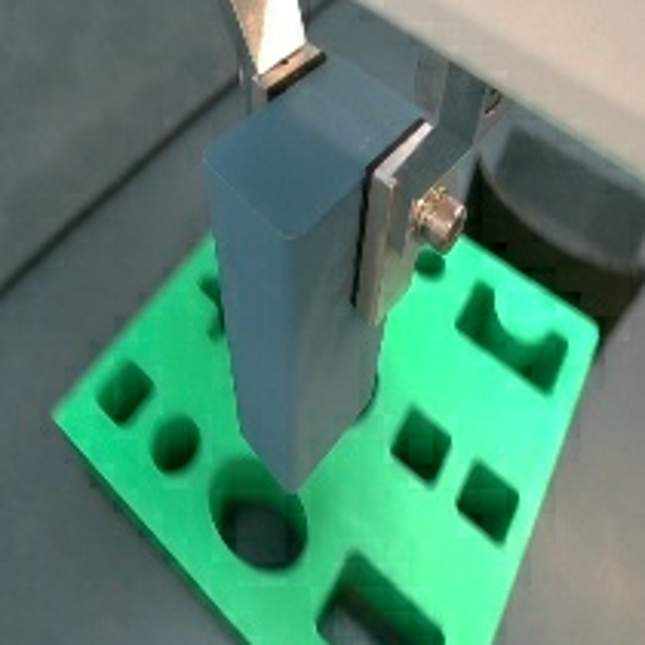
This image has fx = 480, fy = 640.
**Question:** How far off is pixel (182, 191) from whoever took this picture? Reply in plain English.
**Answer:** Relative to the camera, pixel (182, 191) sits at a depth of 408 mm.

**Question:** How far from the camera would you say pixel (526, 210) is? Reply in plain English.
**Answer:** From where the picture was taken, pixel (526, 210) is about 367 mm away.

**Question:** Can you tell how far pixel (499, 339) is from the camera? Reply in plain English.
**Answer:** Seen from the camera, pixel (499, 339) lies at a depth of 304 mm.

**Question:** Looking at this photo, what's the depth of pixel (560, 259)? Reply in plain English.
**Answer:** Pixel (560, 259) has a depth from the camera of 325 mm.

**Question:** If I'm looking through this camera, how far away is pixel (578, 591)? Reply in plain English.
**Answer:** Pixel (578, 591) has a depth from the camera of 275 mm.

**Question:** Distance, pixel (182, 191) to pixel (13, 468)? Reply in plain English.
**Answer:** From pixel (182, 191) to pixel (13, 468) it is 206 mm.

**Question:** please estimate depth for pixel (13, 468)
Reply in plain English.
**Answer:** The distance between the lens and pixel (13, 468) is 290 mm.

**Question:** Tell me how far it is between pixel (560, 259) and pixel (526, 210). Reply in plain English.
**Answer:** The 3D distance between pixel (560, 259) and pixel (526, 210) comes to 53 mm.

